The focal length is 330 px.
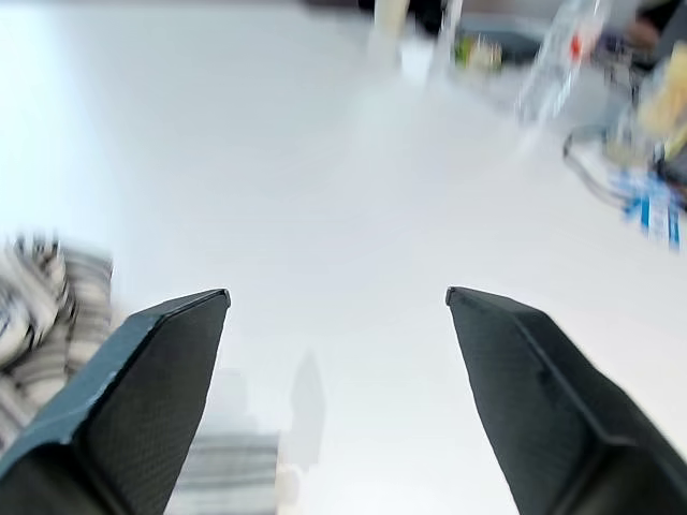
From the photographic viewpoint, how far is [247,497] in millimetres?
176

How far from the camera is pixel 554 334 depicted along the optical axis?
0.065m

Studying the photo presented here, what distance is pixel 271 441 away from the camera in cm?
19.7

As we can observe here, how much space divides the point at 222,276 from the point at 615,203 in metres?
0.526

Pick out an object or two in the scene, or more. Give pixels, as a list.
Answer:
- striped T-shirt [42,311]

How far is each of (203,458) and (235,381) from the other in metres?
0.047

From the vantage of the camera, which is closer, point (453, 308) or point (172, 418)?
point (172, 418)

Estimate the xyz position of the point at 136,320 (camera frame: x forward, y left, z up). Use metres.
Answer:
(0.070, 0.044, -0.009)

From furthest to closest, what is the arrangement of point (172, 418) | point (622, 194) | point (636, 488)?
point (622, 194) → point (172, 418) → point (636, 488)

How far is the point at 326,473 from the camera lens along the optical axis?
0.626ft

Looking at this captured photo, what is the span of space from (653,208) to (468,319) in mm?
559

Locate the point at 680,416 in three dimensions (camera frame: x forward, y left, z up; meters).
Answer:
(0.258, -0.275, -0.113)

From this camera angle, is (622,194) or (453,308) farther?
(622,194)

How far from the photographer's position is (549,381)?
0.058 metres

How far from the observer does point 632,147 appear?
51.7 centimetres

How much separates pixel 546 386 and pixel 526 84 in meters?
0.711

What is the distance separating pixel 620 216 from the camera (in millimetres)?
436

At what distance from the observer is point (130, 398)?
0.189 feet
